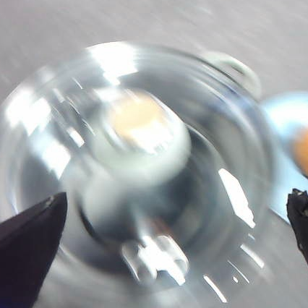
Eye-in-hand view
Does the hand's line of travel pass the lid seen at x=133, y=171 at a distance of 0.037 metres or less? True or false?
false
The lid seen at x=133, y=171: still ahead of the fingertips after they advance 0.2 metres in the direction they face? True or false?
false
